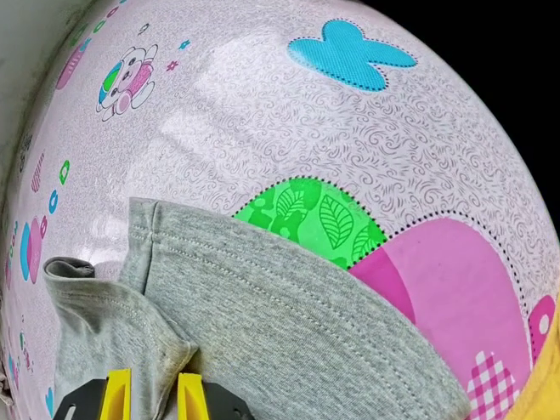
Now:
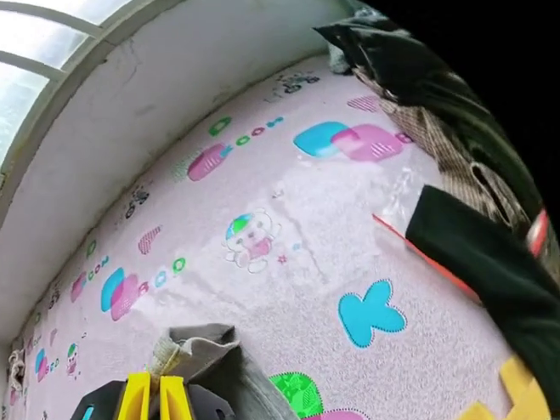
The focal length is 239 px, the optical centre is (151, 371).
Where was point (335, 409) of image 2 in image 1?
[409, 222]
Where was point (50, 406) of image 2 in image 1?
[30, 410]
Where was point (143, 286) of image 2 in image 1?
[43, 224]
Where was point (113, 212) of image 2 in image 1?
[12, 177]
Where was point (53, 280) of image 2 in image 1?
out of view
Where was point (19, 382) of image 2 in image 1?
[9, 396]
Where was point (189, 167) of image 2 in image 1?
[57, 83]
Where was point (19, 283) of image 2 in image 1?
out of view
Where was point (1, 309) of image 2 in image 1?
out of view
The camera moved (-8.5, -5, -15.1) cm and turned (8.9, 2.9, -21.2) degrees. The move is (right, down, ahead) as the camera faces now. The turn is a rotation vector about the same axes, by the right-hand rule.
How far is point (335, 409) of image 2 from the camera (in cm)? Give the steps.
Same point in image 1: (409, 222)
Lens distortion: too large to triangulate
Estimated depth: about 20.7 cm
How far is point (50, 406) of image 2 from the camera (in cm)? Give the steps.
Same point in image 1: (30, 410)
Lens distortion: too large to triangulate
Estimated depth: about 77.8 cm
